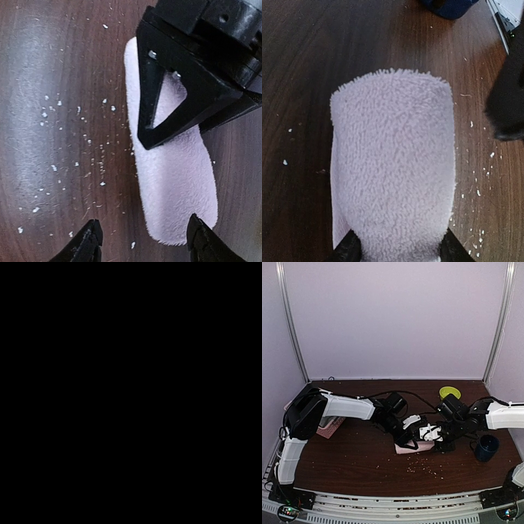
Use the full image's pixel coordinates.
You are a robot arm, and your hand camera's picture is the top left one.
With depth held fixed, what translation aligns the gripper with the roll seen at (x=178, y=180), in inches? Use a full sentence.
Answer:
The horizontal and vertical correction to target the roll seen at (x=178, y=180) is 0.9 in to the right and 0.4 in up.
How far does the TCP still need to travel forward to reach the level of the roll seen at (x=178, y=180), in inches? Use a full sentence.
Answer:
The gripper's remaining advance to be level with the roll seen at (x=178, y=180) is 1.2 in.
